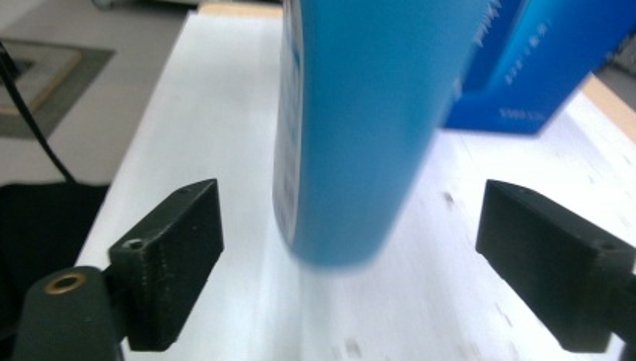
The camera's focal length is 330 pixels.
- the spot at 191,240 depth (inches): 3.1
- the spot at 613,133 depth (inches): 14.4
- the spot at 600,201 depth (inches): 11.4
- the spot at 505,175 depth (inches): 11.6
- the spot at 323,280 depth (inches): 8.3
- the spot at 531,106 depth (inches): 12.1
